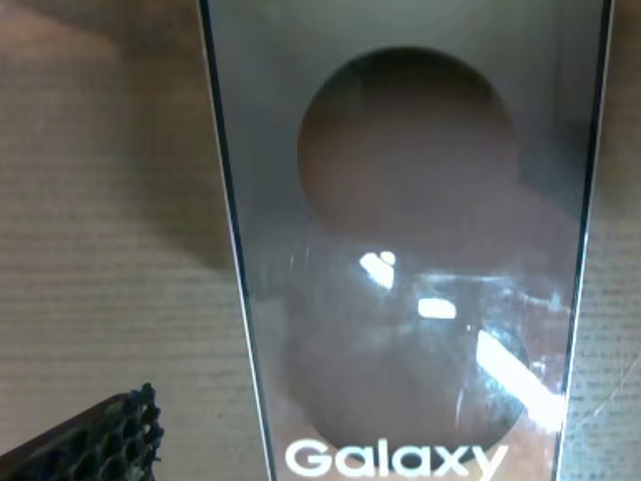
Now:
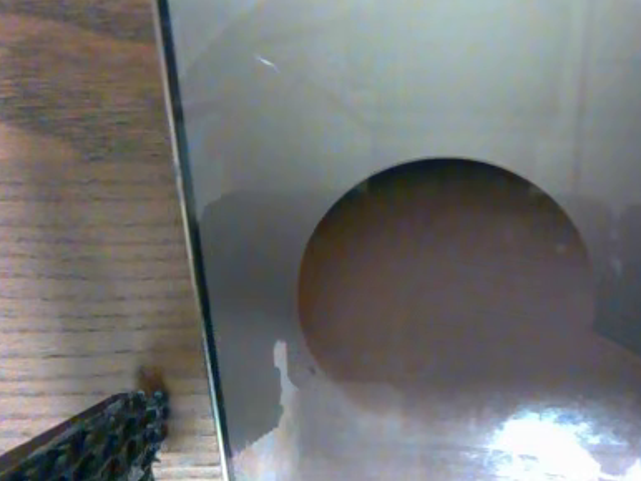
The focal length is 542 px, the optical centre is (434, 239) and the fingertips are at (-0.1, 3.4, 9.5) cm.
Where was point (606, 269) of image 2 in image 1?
[526, 135]
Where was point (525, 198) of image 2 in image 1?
[465, 81]
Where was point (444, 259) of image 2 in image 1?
[406, 129]
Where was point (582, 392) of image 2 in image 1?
[513, 237]
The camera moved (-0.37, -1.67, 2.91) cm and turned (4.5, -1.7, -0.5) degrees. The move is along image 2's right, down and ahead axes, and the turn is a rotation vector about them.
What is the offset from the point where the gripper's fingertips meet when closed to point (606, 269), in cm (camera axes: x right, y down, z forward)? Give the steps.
In image 1: (526, 135)
Lens distortion: small
Corrected for the turn = (526, 135) rotated by (-4.5, 1.7, 0.5) degrees = (542, 179)
Parallax in y = 179 − 269 = -90 px
Pixels from centre = 179 − 239 = -60 px
Depth = (focal length × move down − pixels from centre × move ahead) ÷ parallax = (542 × (-1.67) − (-60) × 2.91) ÷ (-90) = (-905.14 − (-174.6)) ÷ (-90) = -730.54 ÷ (-90) = 8.1 cm
Right of the camera = (x − centre x) × depth ÷ focal length = (606 − 434) × 8.1 ÷ 542 = 2.6 cm
Down from the camera = (y − centre y) × depth ÷ focal length = (269 − 239) × 8.1 ÷ 542 = 0.4 cm
Offset = (right, down, depth) − fingertips = (2.6, 0.4, 8.1) − (-0.1, 3.4, 9.5) = (2.7, -3.0, -1.4) cm
Between the fingers? no
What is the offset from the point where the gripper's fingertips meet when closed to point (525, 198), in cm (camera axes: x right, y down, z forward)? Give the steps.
In image 1: (465, 81)
Lens distortion: small
Corrected for the turn = (465, 81) rotated by (-4.5, 1.7, 0.5) degrees = (482, 126)
Parallax in y = 126 − 198 = -72 px
Pixels from centre = 126 − 239 = -113 px
Depth = (focal length × move down − pixels from centre × move ahead) ÷ parallax = (542 × (-1.67) − (-113) × 2.91) ÷ (-72) = (-905.14 − (-328.83)) ÷ (-72) = -576.31 ÷ (-72) = 8.0 cm
Right of the camera = (x − centre x) × depth ÷ focal length = (525 − 434) × 8.0 ÷ 542 = 1.3 cm
Down from the camera = (y − centre y) × depth ÷ focal length = (198 − 239) × 8.0 ÷ 542 = -0.6 cm
Offset = (right, down, depth) − fingertips = (1.3, -0.6, 8.0) − (-0.1, 3.4, 9.5) = (1.4, -4.0, -1.5) cm
Between the fingers? no
